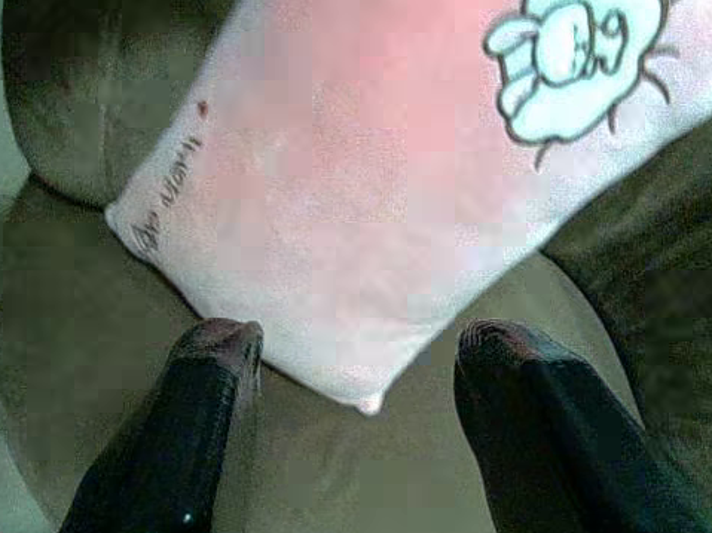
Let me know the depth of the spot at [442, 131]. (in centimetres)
33.5
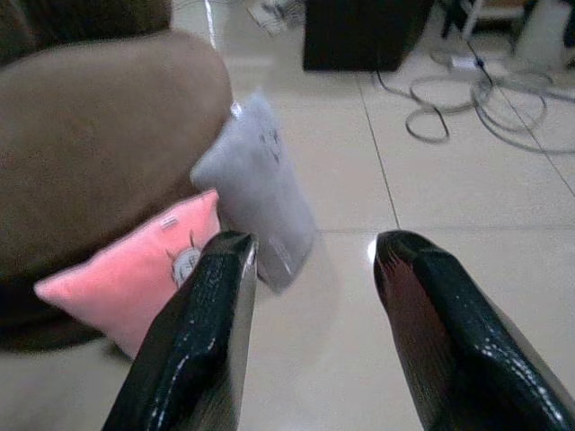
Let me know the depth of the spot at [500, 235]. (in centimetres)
95.3
